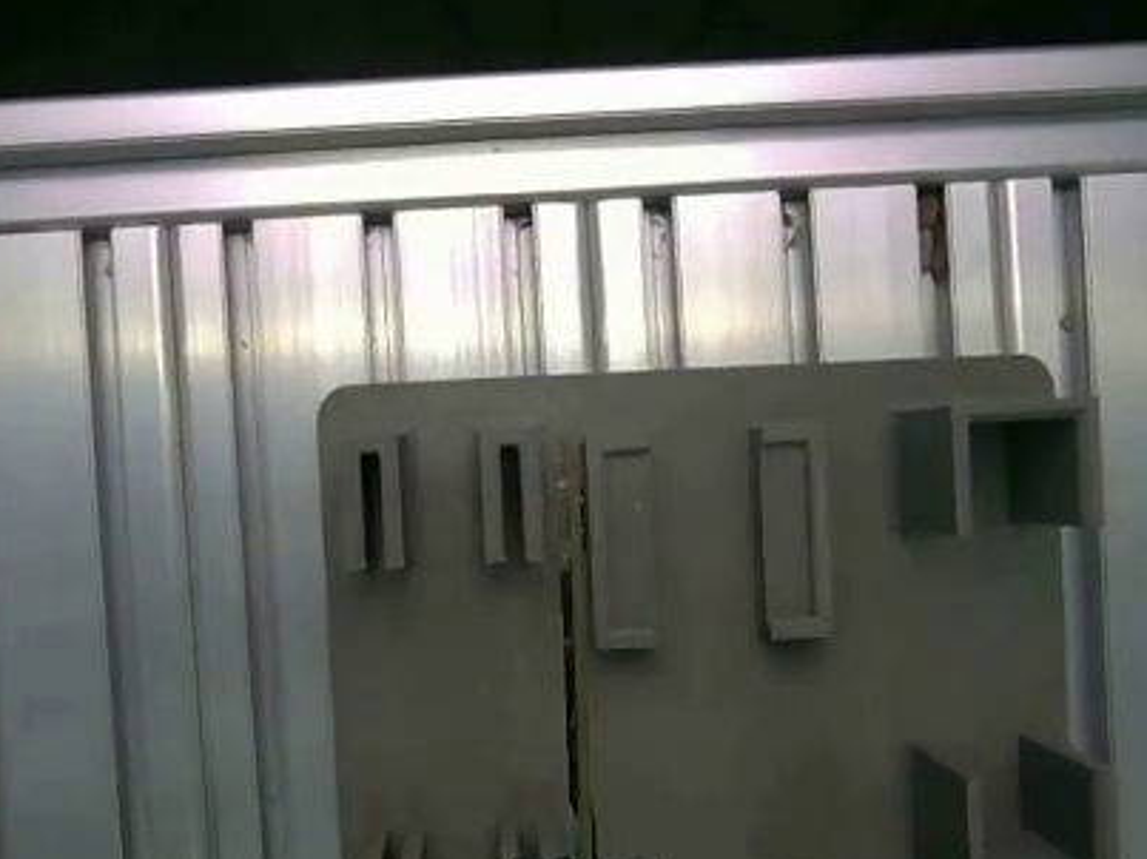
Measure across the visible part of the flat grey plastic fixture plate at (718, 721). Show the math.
Actual span ≈ 20.6 cm
Edges: (337, 701), (1065, 701)
Apparent span = 1065 − 337 = 728 px
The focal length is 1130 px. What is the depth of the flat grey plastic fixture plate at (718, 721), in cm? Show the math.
Depth = focal length × actual span ÷ apparent span = 1130 × 20.6 ÷ 728 = 32.0 cm
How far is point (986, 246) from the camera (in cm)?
32.4
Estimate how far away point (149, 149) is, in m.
0.320
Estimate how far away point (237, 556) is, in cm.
32.0
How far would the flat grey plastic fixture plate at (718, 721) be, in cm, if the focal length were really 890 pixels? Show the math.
Depth = focal length × actual span ÷ apparent span = 890 × 20.6 ÷ 728 = 25.2 cm
